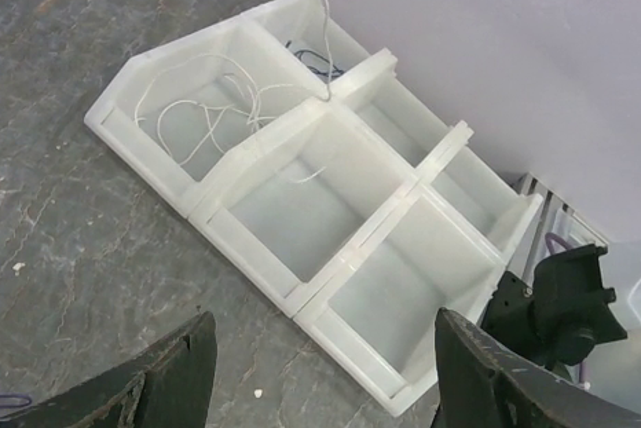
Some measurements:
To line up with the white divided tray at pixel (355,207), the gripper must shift right.
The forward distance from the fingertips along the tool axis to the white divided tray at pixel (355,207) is 33 cm.
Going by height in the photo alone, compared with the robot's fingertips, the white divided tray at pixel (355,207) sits higher.
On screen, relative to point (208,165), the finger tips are lower.
